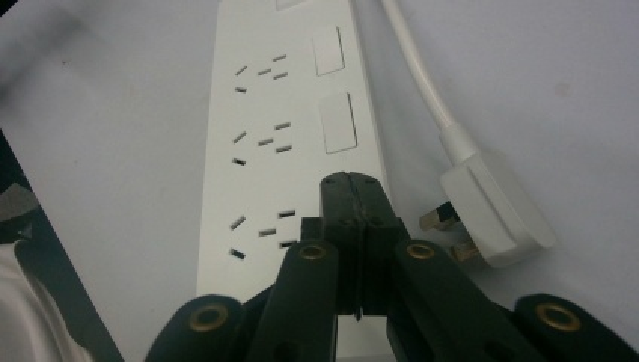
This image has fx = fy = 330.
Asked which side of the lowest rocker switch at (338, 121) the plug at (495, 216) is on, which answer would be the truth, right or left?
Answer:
right
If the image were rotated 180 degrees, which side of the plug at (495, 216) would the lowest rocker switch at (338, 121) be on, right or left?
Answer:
right
